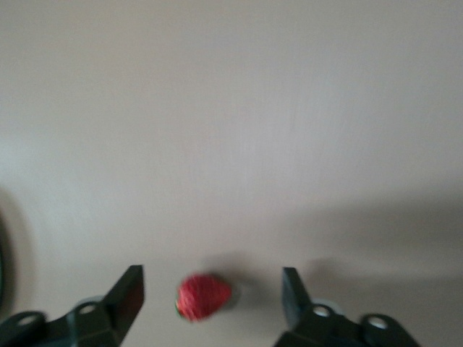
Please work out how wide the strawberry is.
Roughly 3.6 cm

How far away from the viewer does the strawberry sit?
Roughly 18.9 cm

